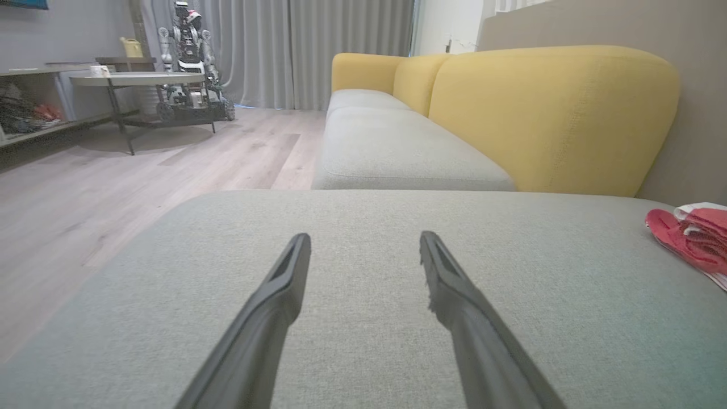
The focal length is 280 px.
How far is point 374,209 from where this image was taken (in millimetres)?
448

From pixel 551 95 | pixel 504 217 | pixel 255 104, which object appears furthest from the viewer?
pixel 255 104

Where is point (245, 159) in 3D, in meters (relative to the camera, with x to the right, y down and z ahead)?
(-0.732, -0.234, 1.745)

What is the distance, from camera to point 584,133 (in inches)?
25.47

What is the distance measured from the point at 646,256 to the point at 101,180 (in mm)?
2015

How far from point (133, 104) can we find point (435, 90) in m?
2.877

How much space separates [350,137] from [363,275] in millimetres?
695

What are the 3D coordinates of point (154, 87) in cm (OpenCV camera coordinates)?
(-197.2, -104.0, 257.1)

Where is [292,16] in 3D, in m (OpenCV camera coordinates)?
(-0.813, -2.109, 3.195)

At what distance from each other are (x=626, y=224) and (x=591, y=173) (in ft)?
1.012

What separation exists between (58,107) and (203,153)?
3.250 ft

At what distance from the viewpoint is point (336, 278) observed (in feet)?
0.992

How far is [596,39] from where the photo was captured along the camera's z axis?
89.9cm

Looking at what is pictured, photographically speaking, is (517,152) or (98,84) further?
(98,84)

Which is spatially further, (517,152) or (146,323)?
(517,152)

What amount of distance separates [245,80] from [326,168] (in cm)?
333.2

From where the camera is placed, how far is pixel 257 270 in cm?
31.0

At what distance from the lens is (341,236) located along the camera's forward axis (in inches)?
14.63

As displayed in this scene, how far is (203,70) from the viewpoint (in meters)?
2.456

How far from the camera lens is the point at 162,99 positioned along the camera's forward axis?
248.8cm

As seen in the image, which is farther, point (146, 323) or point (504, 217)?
point (504, 217)

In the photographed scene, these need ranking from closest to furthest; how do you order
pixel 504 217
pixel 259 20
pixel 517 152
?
1. pixel 504 217
2. pixel 517 152
3. pixel 259 20

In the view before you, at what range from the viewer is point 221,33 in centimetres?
321.8
